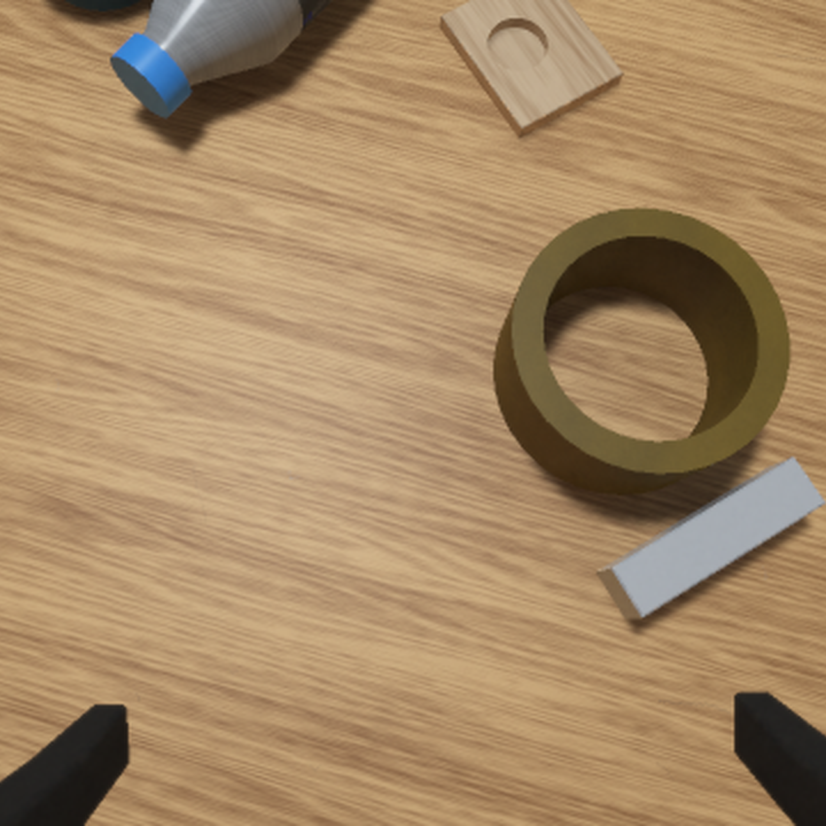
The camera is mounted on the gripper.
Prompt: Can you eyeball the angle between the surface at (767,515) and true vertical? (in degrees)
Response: 90 degrees

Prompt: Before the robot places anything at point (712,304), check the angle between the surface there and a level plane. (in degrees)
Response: 90 degrees

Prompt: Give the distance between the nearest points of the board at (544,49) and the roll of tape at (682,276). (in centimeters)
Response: 6 cm

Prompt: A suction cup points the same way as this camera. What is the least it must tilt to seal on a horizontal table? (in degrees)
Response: 14 degrees

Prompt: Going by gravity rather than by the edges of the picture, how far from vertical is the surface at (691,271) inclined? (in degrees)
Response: 0 degrees

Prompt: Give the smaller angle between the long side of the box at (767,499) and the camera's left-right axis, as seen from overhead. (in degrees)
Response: 30 degrees

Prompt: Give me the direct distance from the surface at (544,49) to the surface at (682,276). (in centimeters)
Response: 13 cm

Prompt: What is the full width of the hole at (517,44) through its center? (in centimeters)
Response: 3 cm

